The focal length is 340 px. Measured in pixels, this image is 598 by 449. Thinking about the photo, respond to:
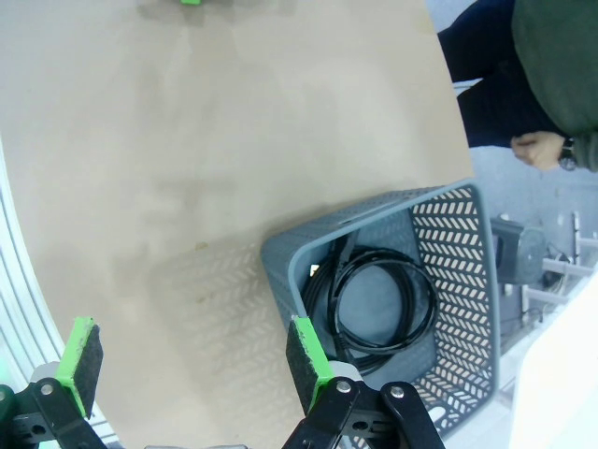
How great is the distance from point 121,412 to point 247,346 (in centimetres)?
18.1

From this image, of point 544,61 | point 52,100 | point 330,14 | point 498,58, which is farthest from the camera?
point 498,58

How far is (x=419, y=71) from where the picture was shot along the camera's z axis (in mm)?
420

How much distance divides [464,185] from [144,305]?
355 millimetres

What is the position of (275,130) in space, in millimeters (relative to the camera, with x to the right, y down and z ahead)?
(-26, -110, 362)

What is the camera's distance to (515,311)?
5.599 ft

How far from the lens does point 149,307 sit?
0.332 m

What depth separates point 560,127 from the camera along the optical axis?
0.496m

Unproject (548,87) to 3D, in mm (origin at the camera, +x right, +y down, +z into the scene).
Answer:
(460, -264, 460)

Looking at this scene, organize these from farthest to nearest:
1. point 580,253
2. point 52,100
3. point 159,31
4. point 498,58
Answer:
point 580,253 → point 498,58 → point 159,31 → point 52,100

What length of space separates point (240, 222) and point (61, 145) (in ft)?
0.709

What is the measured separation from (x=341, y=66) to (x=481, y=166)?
56.71 inches

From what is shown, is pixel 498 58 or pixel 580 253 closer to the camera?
pixel 498 58

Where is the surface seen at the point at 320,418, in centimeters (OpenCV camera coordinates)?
(0.5, 4.9, 7.9)

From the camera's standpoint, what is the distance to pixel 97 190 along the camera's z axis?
0.997 feet

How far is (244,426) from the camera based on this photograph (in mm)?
380

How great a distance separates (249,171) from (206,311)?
15.9 centimetres

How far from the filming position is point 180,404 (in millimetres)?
350

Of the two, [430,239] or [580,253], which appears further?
[580,253]

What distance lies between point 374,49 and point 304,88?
0.122 m

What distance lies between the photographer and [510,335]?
1.720 metres

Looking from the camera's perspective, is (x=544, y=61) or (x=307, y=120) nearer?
(x=307, y=120)

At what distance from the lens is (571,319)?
64.9 centimetres
